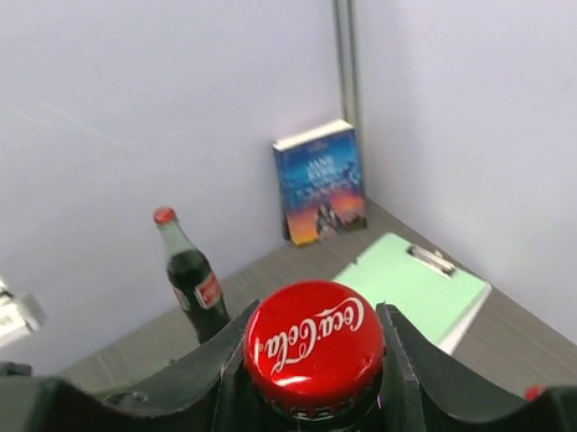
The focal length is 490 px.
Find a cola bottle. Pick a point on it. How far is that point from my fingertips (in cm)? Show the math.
Where the fingertips would meet: pixel (325, 315), depth ≈ 14.9 cm
Cola bottle: pixel (314, 343), depth ≈ 9.9 cm
Forward = object depth - fingertip depth = 9.9 - 14.9 = -5.0 cm
Right of the fingertips ≈ -0.1 cm
Down from the fingertips ≈ 0.0 cm
Total distance = √(forward² + right² + down²) = √((-5.0)² + (-0.1)² + 0.0²) = 5.0 cm
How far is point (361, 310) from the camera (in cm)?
10.6
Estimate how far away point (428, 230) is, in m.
0.915
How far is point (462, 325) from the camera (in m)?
0.783
